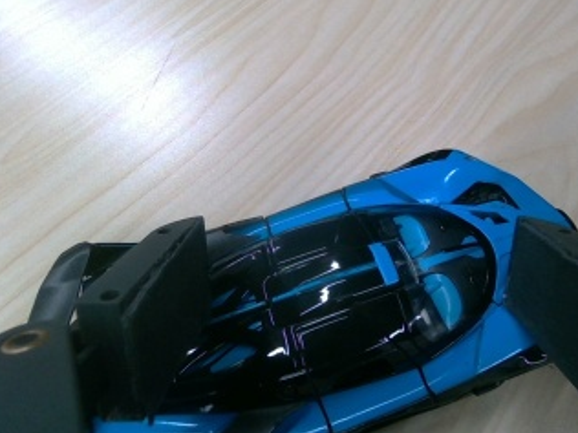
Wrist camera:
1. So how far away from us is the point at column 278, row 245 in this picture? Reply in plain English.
I'd say 108 mm.
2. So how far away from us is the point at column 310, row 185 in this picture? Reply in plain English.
I'd say 154 mm.
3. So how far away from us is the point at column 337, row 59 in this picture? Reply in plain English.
I'd say 189 mm.
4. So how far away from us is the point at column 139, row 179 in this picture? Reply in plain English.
I'd say 167 mm.
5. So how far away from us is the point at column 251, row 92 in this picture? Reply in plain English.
I'd say 185 mm.
